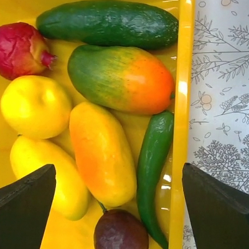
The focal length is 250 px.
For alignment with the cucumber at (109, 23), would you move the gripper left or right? left
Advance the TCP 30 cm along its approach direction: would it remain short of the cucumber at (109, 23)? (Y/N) N
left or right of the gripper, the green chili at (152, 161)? right
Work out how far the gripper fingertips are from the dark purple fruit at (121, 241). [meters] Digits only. 0.126
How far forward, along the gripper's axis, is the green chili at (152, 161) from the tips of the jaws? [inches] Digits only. 2.3
